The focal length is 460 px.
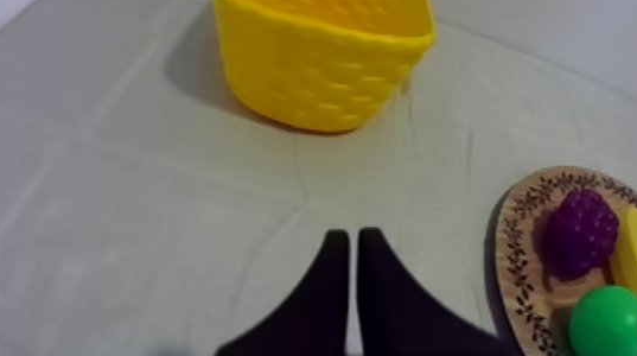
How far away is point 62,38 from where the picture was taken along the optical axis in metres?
0.445

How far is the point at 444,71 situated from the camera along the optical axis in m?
0.568

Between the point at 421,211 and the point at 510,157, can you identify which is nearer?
the point at 421,211

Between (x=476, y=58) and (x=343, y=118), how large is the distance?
314 mm

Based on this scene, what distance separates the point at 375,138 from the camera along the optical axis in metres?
0.445

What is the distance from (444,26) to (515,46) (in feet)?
0.405

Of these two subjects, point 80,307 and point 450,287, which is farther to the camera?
point 450,287

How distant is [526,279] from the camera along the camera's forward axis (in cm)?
34.3

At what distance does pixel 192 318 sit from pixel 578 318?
275 mm

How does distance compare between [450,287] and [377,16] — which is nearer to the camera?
[450,287]

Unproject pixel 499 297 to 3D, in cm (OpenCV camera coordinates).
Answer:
(13.9, 9.3, 32.7)

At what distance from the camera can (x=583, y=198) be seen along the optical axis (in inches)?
14.09

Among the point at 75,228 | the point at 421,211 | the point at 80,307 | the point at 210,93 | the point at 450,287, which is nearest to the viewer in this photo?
the point at 80,307

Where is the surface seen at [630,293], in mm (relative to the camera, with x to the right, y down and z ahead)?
(238, 92, 285)

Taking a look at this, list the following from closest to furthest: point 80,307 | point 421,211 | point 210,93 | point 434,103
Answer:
1. point 80,307
2. point 421,211
3. point 210,93
4. point 434,103

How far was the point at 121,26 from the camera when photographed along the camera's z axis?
0.482 m

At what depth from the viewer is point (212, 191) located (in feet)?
1.159

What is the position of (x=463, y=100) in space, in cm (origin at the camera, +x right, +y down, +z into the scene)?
(17.4, -9.4, 53.0)

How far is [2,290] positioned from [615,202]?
573mm

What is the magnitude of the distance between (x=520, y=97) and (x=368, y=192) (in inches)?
12.27

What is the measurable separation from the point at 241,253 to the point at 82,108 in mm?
210

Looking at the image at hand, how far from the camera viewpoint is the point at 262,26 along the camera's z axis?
33.7cm

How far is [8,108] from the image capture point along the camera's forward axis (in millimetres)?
360
